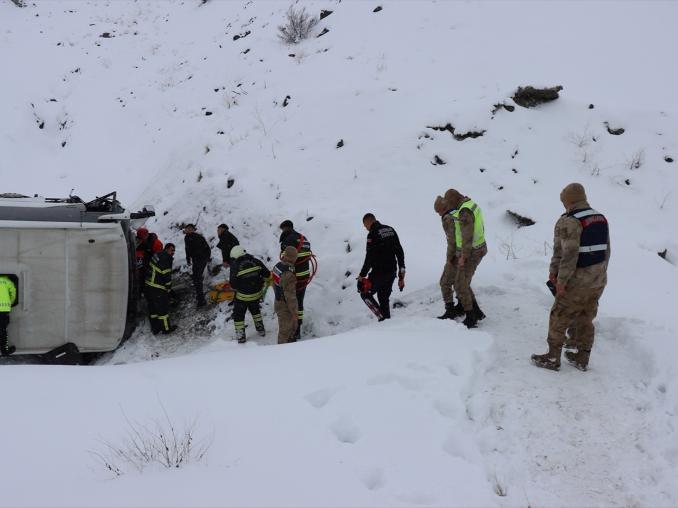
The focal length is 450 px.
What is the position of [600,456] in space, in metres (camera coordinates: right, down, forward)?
(2.16, 1.68, 3.80)

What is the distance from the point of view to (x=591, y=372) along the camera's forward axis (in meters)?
4.96

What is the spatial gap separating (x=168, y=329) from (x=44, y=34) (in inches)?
832

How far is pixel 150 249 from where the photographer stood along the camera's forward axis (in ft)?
29.7

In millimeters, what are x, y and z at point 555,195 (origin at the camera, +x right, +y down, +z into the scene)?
(4570, -1241, 9660)

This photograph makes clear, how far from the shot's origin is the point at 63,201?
8.18 metres

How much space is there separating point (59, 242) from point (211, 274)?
3.02 m

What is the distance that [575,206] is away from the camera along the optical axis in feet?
15.6

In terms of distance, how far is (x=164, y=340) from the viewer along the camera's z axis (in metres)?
8.21

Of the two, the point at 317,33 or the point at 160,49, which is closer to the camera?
the point at 317,33

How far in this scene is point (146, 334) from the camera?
332 inches

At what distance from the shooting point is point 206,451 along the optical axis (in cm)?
341

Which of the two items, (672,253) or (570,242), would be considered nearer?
(570,242)

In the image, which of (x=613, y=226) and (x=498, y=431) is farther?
(x=613, y=226)

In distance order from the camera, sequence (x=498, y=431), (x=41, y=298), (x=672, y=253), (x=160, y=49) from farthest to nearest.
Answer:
(x=160, y=49) → (x=672, y=253) → (x=41, y=298) → (x=498, y=431)

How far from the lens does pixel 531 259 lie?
25.3 ft

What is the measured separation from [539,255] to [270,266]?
493cm

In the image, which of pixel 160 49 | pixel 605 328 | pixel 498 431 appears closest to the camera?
pixel 498 431

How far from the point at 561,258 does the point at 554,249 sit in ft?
1.15

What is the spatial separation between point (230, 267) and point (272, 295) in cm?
131

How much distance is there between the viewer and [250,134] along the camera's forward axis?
477 inches

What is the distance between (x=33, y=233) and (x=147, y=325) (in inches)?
108

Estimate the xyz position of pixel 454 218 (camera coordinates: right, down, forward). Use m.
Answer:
(1.56, -0.49, 6.14)
